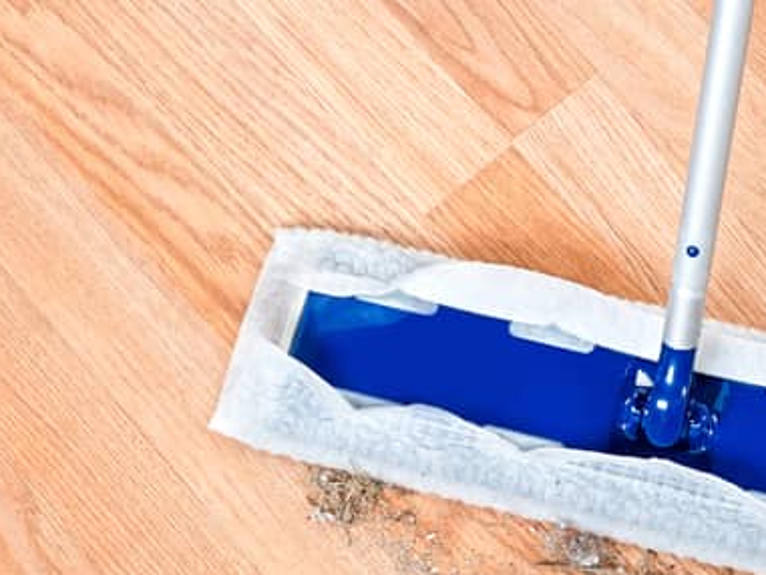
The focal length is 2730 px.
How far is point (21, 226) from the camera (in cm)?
148.1
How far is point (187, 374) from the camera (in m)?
1.459
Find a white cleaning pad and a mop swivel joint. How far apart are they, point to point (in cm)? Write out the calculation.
White cleaning pad: at (670, 489), depth ≈ 139.0 cm
Mop swivel joint: at (668, 409), depth ≈ 138.1 cm
Difference in the image plane ≈ 4.1 cm
Depth difference = 139.0 - 138.1 = 0.9 cm
Straight-line distance = √(difference in the image plane² + depth difference²) = √(4.1² + 0.9²) = 4.2 cm
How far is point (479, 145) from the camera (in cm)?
149.2
